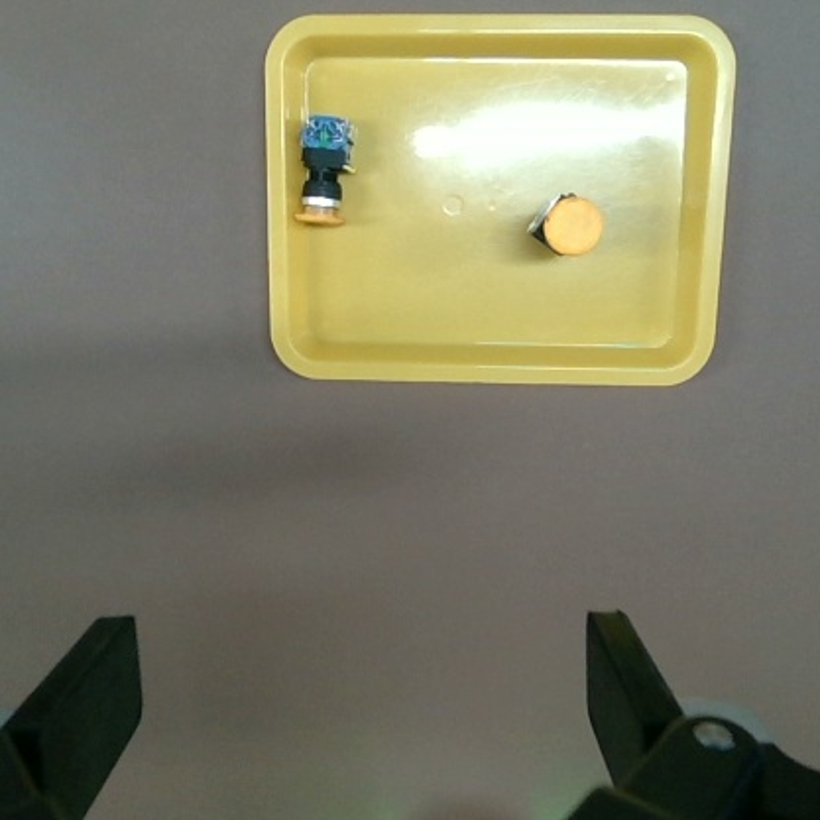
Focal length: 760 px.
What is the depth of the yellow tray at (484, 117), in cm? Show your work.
True span: about 33.1 cm
Edge pixels: (268, 200), (724, 200)
Apparent span = 724 - 268 = 456 px
Depth = focal length * true span / apparent span = 760 * 33.1 / 456 = 55.2 cm
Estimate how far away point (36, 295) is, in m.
0.613
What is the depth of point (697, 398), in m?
0.597
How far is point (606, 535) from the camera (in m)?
0.622
